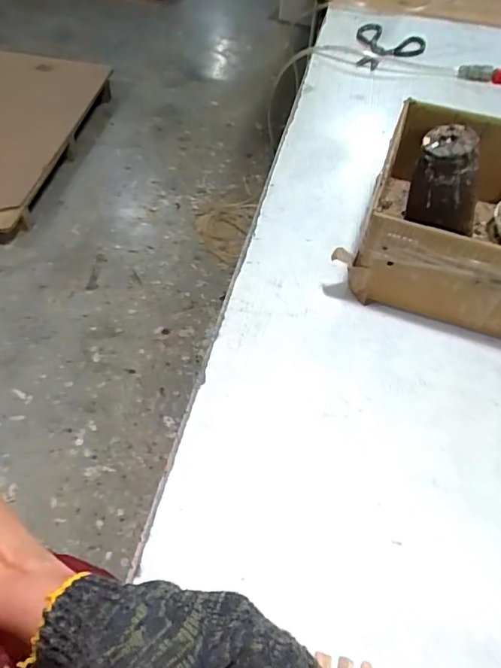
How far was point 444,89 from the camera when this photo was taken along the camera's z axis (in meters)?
0.96

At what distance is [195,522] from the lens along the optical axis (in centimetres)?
45.5

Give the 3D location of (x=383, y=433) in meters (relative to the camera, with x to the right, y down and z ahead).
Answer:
(0.138, 0.104, 0.514)

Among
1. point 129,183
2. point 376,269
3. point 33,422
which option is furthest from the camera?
point 129,183

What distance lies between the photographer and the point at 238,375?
0.54 meters

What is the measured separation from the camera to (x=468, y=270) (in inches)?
21.02

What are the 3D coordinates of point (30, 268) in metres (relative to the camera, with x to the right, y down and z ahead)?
(-0.782, -0.234, 1.755)

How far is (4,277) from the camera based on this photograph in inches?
67.23

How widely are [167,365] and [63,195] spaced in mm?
932

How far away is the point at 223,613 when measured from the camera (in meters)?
0.24

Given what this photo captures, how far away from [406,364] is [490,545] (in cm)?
19.7

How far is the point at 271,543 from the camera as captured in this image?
1.472ft

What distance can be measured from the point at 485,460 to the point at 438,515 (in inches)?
3.26

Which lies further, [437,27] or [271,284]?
[437,27]

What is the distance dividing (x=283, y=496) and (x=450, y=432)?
0.19 meters

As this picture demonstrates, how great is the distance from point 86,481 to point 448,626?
1117 millimetres

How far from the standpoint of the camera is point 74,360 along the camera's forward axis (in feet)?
5.02

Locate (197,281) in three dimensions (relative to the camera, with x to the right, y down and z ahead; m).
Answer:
(-0.191, -0.188, 1.774)

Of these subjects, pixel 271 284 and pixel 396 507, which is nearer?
pixel 396 507

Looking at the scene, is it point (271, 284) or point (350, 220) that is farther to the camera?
point (350, 220)

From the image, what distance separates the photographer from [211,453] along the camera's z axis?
49.0cm

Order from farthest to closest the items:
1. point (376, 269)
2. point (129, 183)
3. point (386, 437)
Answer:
1. point (129, 183)
2. point (376, 269)
3. point (386, 437)

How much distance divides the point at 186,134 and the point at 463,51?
1.51m
